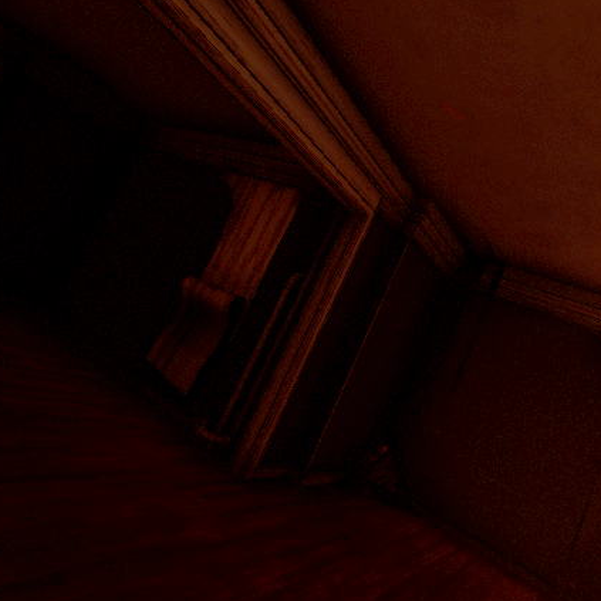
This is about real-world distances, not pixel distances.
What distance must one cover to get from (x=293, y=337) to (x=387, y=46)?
10.1 feet

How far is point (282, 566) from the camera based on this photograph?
3.68 metres

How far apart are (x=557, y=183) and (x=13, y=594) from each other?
4666 mm

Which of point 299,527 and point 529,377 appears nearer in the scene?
point 299,527

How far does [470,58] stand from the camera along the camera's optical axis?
114 inches

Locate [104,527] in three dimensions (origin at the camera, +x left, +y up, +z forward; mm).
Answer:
(1247, -1457, 3222)

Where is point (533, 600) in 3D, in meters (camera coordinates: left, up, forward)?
(-2.68, -3.39, 5.21)

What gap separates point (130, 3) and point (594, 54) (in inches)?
168

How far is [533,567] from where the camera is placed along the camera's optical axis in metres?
5.77

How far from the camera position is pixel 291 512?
4.72 metres

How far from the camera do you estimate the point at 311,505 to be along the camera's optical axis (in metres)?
5.13

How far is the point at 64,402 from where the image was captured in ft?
16.2

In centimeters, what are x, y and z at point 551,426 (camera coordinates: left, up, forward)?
(-344, -170, 601)

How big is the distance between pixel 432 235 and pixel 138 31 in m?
4.25

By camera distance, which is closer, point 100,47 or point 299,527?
point 299,527

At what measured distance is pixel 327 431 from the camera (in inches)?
226

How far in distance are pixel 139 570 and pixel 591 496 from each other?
544 centimetres

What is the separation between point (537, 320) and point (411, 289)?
6.50 feet

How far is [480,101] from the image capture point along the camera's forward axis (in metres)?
3.28

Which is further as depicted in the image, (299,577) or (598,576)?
(598,576)

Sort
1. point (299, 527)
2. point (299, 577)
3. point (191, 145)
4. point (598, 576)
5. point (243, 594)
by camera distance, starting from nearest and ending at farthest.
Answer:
point (243, 594) < point (299, 577) < point (299, 527) < point (598, 576) < point (191, 145)

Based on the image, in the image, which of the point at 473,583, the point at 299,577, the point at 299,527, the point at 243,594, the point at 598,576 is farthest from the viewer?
the point at 598,576

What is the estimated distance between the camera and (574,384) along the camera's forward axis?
600cm
